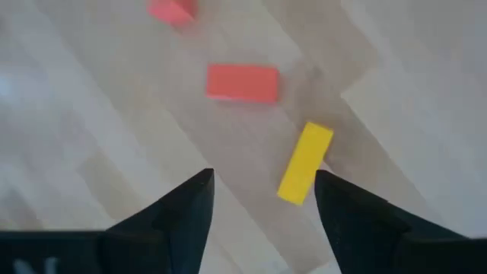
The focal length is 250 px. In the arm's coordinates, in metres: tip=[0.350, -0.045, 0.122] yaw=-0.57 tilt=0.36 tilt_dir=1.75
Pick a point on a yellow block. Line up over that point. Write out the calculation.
Yellow block: pixel (304, 164)
Going straight down, the gripper lands at: (287, 142)
Offset right in the image ~ 0.016 m
Offset up in the image ~ -0.018 m
Image right, in the arm's axes = (cos(yaw), sin(yaw)) = (cos(-0.57), sin(-0.57)) = (0.842, -0.540)
Image up, in the arm's axes = (-sin(yaw), cos(yaw)) = (0.540, 0.842)
Move = offset right * image right + offset up * image up = 0.016 * (0.842, -0.540) + (-0.018) * (0.540, 0.842) = (0.004, -0.024) m
Goal = tip + move = (0.350, -0.045) + (0.004, -0.024) = (0.354, -0.069) m
Length of the move = sqrt(0.004**2 + (-0.024)**2) = 0.024 m
Lined up already (within 0.02 m)? 0.024 >= 0.02, so no
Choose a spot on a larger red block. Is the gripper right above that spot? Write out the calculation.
Larger red block: pixel (242, 82)
Going straight down, the gripper lands at: (287, 142)
Offset right in the image ~ -0.037 m
Offset up in the image ~ 0.054 m
Image right, in the arm's axes = (cos(yaw), sin(yaw)) = (cos(-0.57), sin(-0.57)) = (0.842, -0.540)
Image up, in the arm's axes = (-sin(yaw), cos(yaw)) = (0.540, 0.842)
Move = offset right * image right + offset up * image up = -0.037 * (0.842, -0.540) + 0.054 * (0.540, 0.842) = (-0.002, 0.065) m
Goal = tip + move = (0.350, -0.045) + (-0.002, 0.065) = (0.348, 0.020) m
Length of the move = sqrt((-0.002)**2 + 0.065**2) = 0.065 m
Lined up (within 0.02 m)? 0.065 >= 0.02, so no
